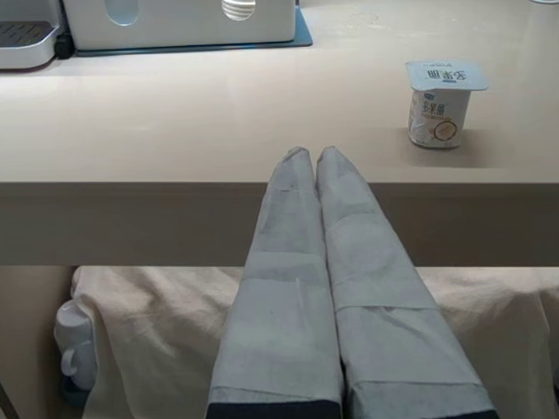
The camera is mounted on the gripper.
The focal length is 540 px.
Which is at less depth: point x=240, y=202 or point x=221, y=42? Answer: Should be point x=240, y=202.
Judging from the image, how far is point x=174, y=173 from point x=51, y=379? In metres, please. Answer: approx 0.483 m
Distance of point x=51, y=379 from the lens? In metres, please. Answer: It's about 0.766 m away.
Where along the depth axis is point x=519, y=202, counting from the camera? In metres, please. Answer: 0.451 m.
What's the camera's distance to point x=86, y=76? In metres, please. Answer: 0.607 m, roughly.
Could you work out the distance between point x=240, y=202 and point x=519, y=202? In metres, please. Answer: Close to 0.233 m.
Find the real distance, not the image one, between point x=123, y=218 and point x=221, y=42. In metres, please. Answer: About 0.304 m apart.
